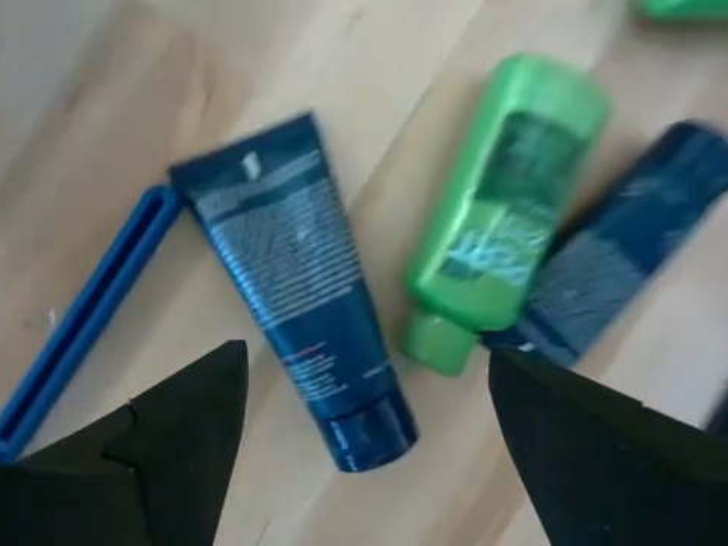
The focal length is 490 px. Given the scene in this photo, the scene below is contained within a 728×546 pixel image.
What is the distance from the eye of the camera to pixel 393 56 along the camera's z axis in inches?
6.16

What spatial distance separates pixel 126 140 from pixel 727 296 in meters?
0.245

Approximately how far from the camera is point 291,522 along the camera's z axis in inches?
6.57

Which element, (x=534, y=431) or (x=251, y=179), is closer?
(x=534, y=431)

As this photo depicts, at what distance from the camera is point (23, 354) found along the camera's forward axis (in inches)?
5.16

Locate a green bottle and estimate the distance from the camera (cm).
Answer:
(502, 228), 14.8 cm

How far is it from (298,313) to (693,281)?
175 millimetres

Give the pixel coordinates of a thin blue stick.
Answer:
(85, 328)

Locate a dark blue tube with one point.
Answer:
[298,288]

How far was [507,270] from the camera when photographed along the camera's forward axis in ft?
0.492

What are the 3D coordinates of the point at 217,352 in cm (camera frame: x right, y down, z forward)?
(-3.0, 1.6, 9.7)

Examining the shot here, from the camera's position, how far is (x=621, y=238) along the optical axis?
0.172 meters

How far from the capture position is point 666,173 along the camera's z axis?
0.171 m

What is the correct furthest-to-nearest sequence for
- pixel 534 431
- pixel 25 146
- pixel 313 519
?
pixel 313 519 > pixel 25 146 > pixel 534 431

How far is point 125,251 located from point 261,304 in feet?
0.133

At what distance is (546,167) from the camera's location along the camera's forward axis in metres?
0.150

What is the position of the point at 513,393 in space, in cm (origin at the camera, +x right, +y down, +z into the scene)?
(2.9, 2.4, 9.8)

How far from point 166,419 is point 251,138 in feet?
0.304

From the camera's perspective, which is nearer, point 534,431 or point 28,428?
point 534,431

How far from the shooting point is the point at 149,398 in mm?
74
